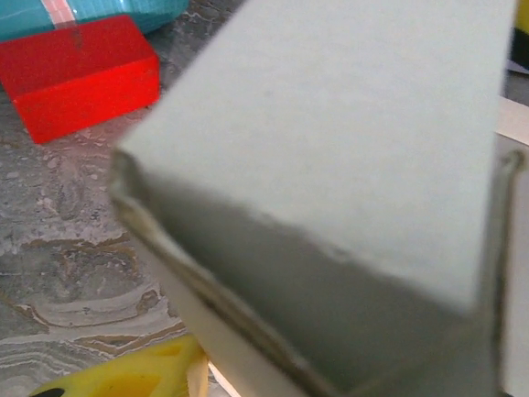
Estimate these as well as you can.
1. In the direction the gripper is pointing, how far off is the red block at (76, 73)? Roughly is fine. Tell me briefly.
8 cm from the fingertips.
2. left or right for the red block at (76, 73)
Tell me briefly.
Left, I think.
